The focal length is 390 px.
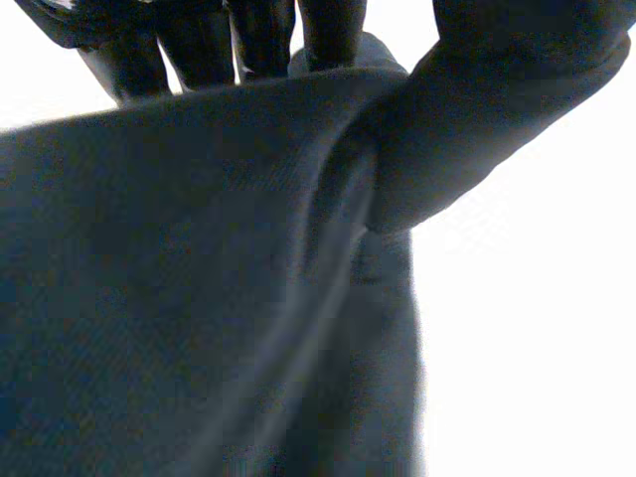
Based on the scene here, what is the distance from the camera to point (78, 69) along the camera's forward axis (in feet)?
1.613

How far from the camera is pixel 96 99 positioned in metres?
0.513

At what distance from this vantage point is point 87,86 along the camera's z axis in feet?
1.652

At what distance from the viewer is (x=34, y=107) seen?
0.485m

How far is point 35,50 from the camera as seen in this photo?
46.4cm
